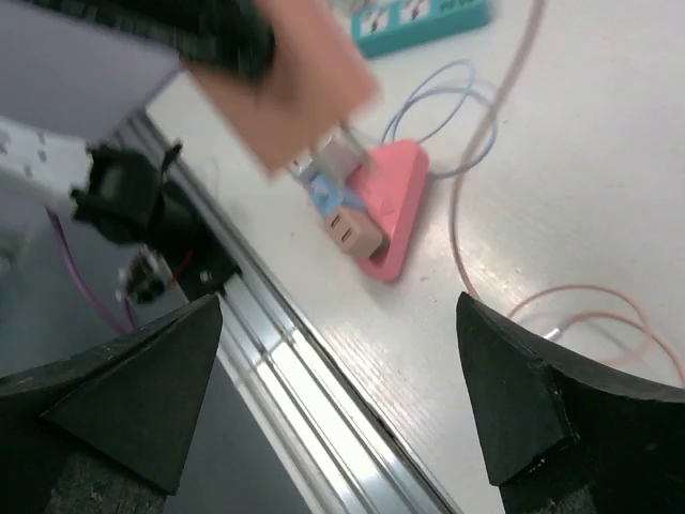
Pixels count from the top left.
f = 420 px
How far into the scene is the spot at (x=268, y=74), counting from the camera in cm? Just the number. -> 11.0
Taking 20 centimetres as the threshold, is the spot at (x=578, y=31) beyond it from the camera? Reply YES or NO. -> YES
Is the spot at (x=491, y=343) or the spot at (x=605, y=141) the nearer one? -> spot at (x=491, y=343)
